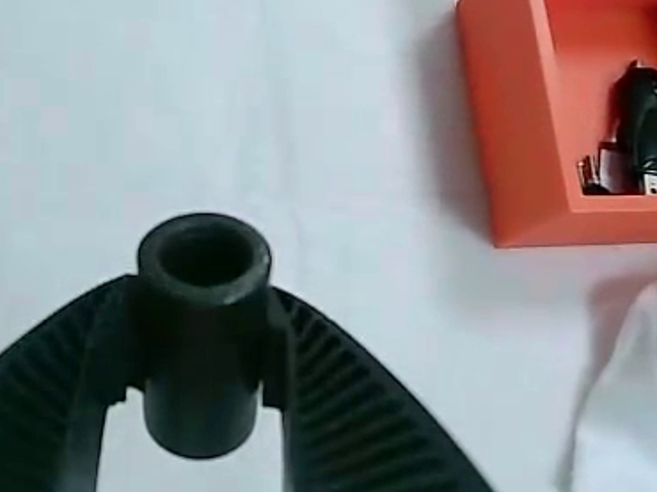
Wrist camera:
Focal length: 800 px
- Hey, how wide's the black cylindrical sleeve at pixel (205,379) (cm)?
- Around 2.1 centimetres, I'd say.
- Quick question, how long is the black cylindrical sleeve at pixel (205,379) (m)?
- close to 0.043 metres
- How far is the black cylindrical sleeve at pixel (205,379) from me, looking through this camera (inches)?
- I'd estimate 5.0 inches.
